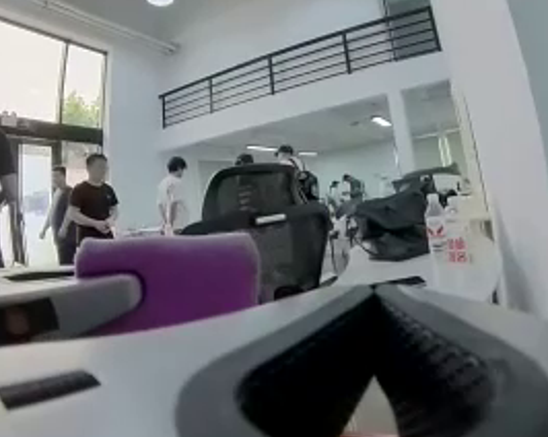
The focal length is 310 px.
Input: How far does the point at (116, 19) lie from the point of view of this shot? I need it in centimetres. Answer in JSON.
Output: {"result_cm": 498.1}
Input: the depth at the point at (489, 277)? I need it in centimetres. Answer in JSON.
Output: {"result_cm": 61.1}
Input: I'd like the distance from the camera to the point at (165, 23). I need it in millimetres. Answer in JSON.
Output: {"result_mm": 5807}
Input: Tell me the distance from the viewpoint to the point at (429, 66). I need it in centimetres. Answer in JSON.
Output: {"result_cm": 333.5}
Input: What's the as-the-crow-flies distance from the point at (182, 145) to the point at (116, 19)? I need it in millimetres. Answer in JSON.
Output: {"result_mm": 2597}
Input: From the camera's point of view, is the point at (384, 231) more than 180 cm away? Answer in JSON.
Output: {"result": false}
